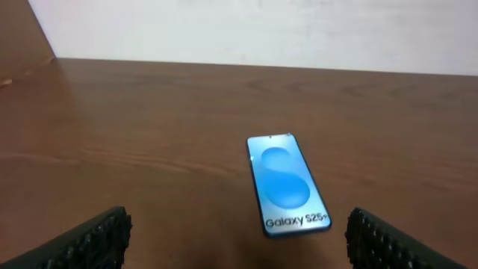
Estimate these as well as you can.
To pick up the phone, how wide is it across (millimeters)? The phone has a width of 74 millimeters.
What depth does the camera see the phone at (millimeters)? The camera is separated from the phone by 269 millimeters.
